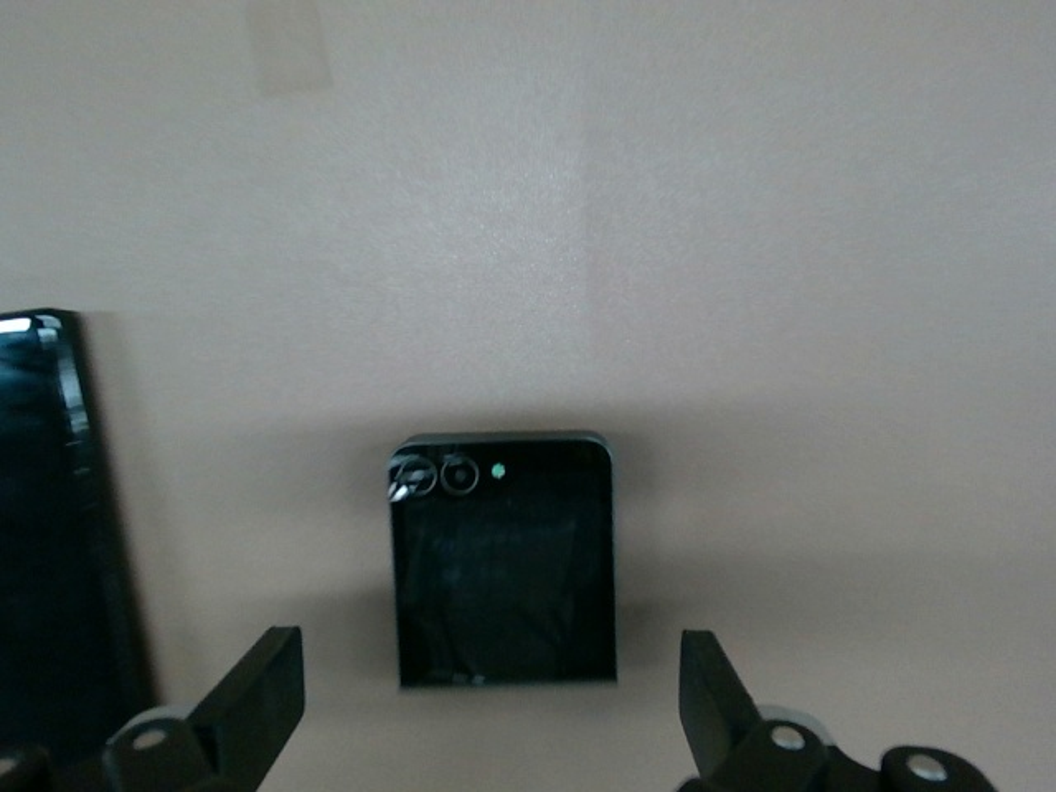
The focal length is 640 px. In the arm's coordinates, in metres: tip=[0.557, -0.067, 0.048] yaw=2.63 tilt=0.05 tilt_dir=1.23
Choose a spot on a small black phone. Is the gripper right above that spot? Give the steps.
Small black phone: at (504, 563)
Spot straight below the gripper: (498, 592)
Error right in the image ≈ 0.002 m
Error up in the image ≈ 0.009 m
Image right, in the arm's axes = (cos(yaw), sin(yaw)) = (cos(2.63), sin(2.63)) = (-0.872, 0.490)
Image up, in the arm's axes = (-sin(yaw), cos(yaw)) = (-0.490, -0.872)
Move = error right × image right + error up × image up = 0.002 × (-0.872, 0.490) + 0.009 × (-0.490, -0.872) = (-0.006, -0.007) m
Goal = tip + move = (0.557, -0.067) + (-0.006, -0.007) = (0.551, -0.074) m
Length of the move = √((-0.006)² + (-0.007)²) = 0.009 m
Lined up (within 0.02 m)? 0.009 < 0.02, so yes
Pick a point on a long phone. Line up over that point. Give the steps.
Long phone: at (50, 528)
Spot straight below the gripper: (498, 592)
Error right in the image ≈ -0.144 m
Error up in the image ≈ 0.020 m
Image right, in the arm's axes = (cos(yaw), sin(yaw)) = (cos(2.63), sin(2.63)) = (-0.872, 0.490)
Image up, in the arm's axes = (-sin(yaw), cos(yaw)) = (-0.490, -0.872)
Move = error right × image right + error up × image up = -0.144 × (-0.872, 0.490) + 0.020 × (-0.490, -0.872) = (0.116, -0.088) m
Goal = tip + move = (0.557, -0.067) + (0.116, -0.088) = (0.673, -0.155) m
Length of the move = √(0.116² + (-0.088)²) = 0.146 m
Lined up before moving (within 0.02 m)? 0.146 ≥ 0.02, so no
